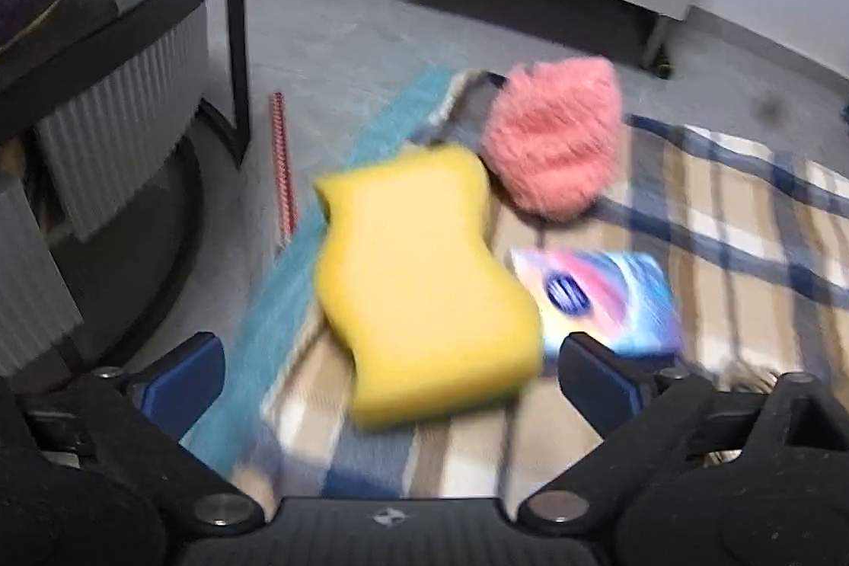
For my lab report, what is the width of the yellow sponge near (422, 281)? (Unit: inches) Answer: 2.7 in
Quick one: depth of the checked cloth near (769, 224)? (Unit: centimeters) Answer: 31.7 cm
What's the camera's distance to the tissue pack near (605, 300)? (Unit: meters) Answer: 0.226 m
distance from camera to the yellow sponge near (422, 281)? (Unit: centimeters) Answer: 20.1 cm
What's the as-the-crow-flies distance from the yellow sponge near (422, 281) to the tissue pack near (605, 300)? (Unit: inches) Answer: 3.3 in
